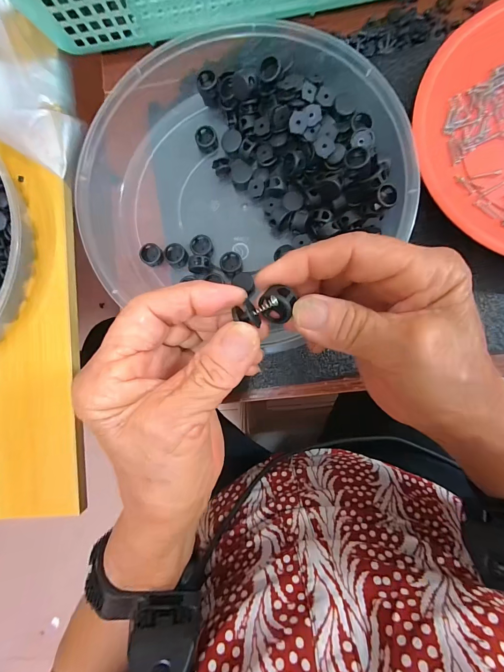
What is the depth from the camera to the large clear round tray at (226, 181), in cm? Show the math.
Opposite edges: (75, 170), (418, 168)
Real span across the view ≈ 26.4 cm
Span in pixels = √((418 - 75)² + (170 - 168)²) = 343 px
Focal length ≈ 310 px
Depth = focal length · real span / span in pixels = 310 · 26.4 / 343 = 23.9 cm
